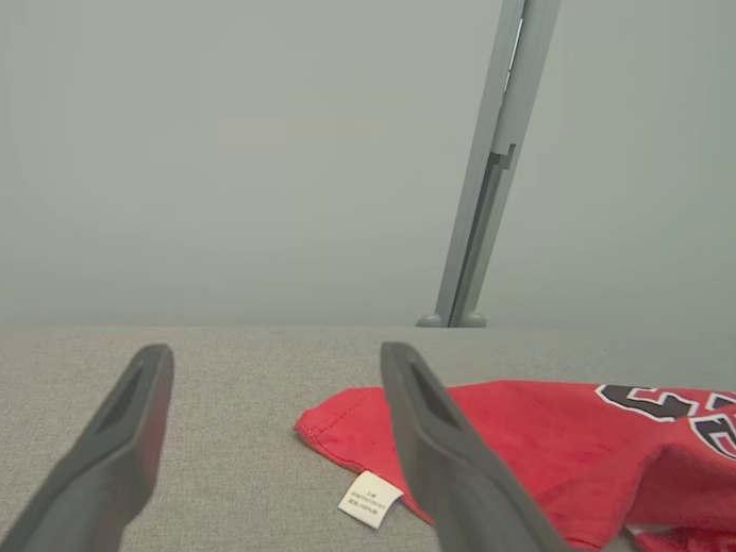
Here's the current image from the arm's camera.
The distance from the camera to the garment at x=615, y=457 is 27 centimeters.
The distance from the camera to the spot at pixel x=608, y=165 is 82 centimeters.
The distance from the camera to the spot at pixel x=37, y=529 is 6 centimeters.
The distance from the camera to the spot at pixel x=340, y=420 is 34 centimeters.
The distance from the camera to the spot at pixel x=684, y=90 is 79 centimeters.
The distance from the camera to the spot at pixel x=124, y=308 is 71 centimeters.
